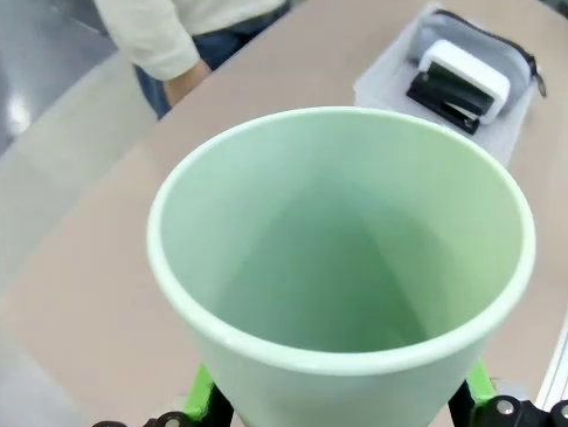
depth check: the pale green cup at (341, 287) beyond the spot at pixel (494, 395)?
yes
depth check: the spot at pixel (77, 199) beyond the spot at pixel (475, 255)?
yes
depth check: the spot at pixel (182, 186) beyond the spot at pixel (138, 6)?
no
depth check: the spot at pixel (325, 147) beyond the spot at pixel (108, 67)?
no
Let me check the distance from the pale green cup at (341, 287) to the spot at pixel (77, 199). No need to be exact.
1635mm
